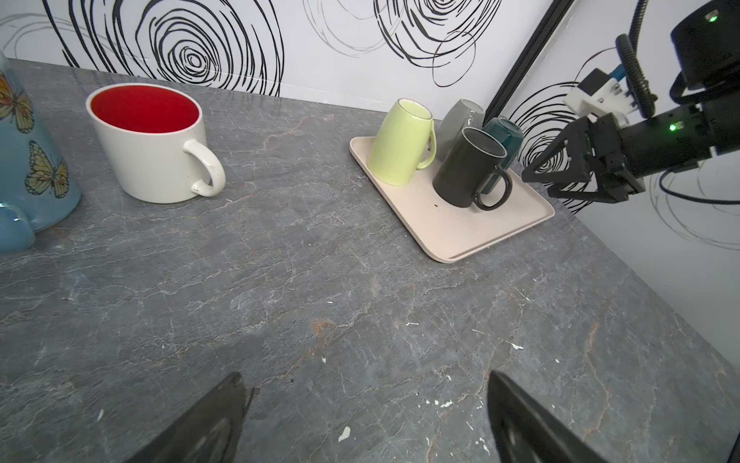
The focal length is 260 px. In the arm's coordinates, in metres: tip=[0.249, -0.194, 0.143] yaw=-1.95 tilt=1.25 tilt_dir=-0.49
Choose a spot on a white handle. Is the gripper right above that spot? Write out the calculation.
White handle: pixel (194, 147)
Spot straight below the gripper: (306, 439)
Gap right in the picture: about -0.150 m
Gap up in the picture: about 0.194 m
Picture right, in the arm's axes = (cos(yaw), sin(yaw)) = (cos(-1.95), sin(-1.95)) = (-0.370, -0.929)
Picture up, in the arm's axes = (-sin(yaw), cos(yaw)) = (0.929, -0.370)
Move = gap right * picture right + gap up * picture up = -0.150 * (-0.370, -0.929) + 0.194 * (0.929, -0.370) = (0.236, 0.068) m
Target = tip + move = (0.249, -0.194) + (0.236, 0.068) = (0.485, -0.126) m
Length of the move = sqrt(0.236^2 + 0.068^2) = 0.246 m
Lined up (within 0.02 m)? 0.246 >= 0.02, so no
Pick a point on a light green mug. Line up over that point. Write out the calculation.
Light green mug: pixel (407, 129)
Spot straight below the gripper: (306, 439)
Gap right in the picture: about 0.075 m
Gap up in the picture: about 0.330 m
Picture right, in the arm's axes = (cos(yaw), sin(yaw)) = (cos(-1.95), sin(-1.95)) = (-0.370, -0.929)
Picture up, in the arm's axes = (-sin(yaw), cos(yaw)) = (0.929, -0.370)
Move = gap right * picture right + gap up * picture up = 0.075 * (-0.370, -0.929) + 0.330 * (0.929, -0.370) = (0.279, -0.192) m
Target = tip + move = (0.249, -0.194) + (0.279, -0.192) = (0.528, -0.386) m
Length of the move = sqrt(0.279^2 + (-0.192)^2) = 0.339 m
Lined up already (within 0.02 m)? 0.339 >= 0.02, so no
